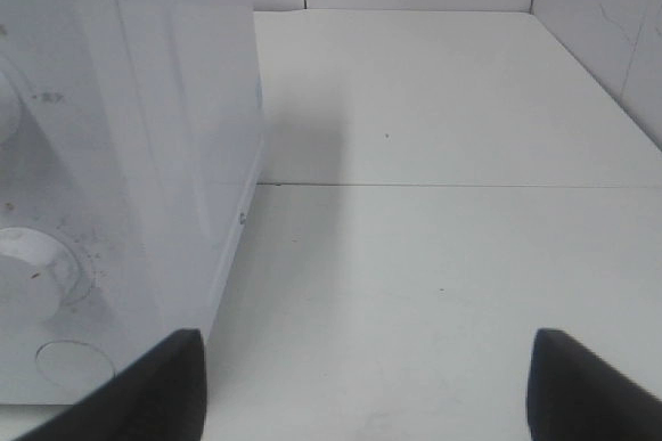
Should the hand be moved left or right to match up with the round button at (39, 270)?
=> Confirmed: left.
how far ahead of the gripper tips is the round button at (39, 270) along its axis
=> Roughly 9.8 centimetres ahead of the tips.
